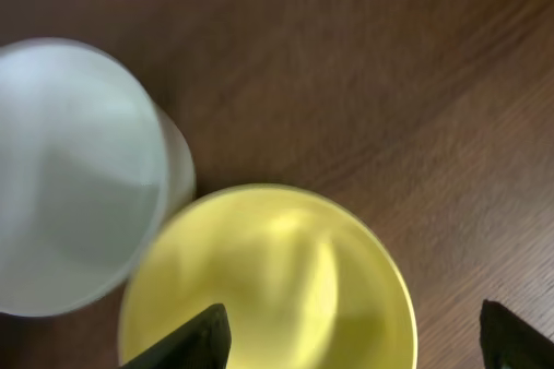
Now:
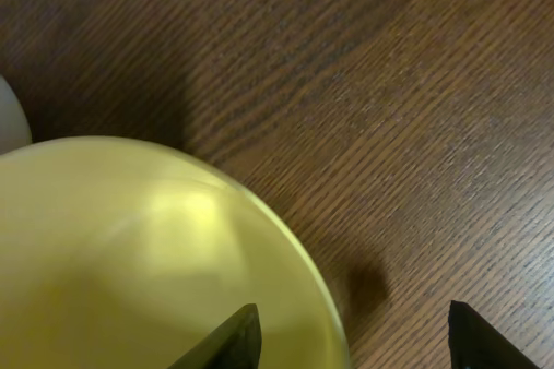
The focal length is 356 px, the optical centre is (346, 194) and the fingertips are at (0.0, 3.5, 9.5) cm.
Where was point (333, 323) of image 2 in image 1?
[408, 318]
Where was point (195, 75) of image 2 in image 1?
[306, 140]
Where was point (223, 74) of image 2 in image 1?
[325, 140]
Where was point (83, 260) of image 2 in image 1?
[225, 258]
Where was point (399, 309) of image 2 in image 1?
[436, 309]
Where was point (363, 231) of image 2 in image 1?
[414, 255]
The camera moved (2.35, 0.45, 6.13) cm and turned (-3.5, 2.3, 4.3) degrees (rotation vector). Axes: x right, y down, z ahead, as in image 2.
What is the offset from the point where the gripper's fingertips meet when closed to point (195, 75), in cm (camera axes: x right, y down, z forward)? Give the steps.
In image 1: (306, 140)
Lens distortion: small
Corrected for the turn = (306, 140) rotated by (3.5, -2.3, -4.3) degrees = (286, 121)
Parallax in x = 286 - 195 = 91 px
Pixels from centre = 286 - 346 = -60 px
Depth = (focal length · move right - pixels from centre · move ahead) / parallax = (356 · 2.35 - (-60) · 6.13) / 91 = (836.6 - (-367.8)) / 91 = 1204.4 / 91 = 13.2 cm
Right of the camera = (x - centre x) · depth / focal length = (195 - 346) · 13.2 / 356 = -5.6 cm
Down from the camera = (y - centre y) · depth / focal length = (75 - 194) · 13.2 / 356 = -4.4 cm
Offset = (right, down, depth) - fingertips = (-5.6, -4.4, 13.2) - (0.0, 3.5, 9.5) = (-5.6, -7.9, 3.7) cm
Between the fingers? no
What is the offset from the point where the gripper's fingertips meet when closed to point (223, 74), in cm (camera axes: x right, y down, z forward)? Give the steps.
In image 1: (325, 140)
Lens distortion: small
Corrected for the turn = (325, 140) rotated by (3.5, -2.3, -4.3) degrees = (305, 120)
Parallax in x = 305 - 223 = 82 px
Pixels from centre = 305 - 346 = -41 px
Depth = (focal length · move right - pixels from centre · move ahead) / parallax = (356 · 2.35 - (-41) · 6.13) / 82 = (836.6 - (-251.33)) / 82 = 1087.93 / 82 = 13.3 cm
Right of the camera = (x - centre x) · depth / focal length = (223 - 346) · 13.3 / 356 = -4.6 cm
Down from the camera = (y - centre y) · depth / focal length = (74 - 194) · 13.3 / 356 = -4.5 cm
Offset = (right, down, depth) - fingertips = (-4.6, -4.5, 13.3) - (0.0, 3.5, 9.5) = (-4.6, -8.0, 3.8) cm
Between the fingers? no
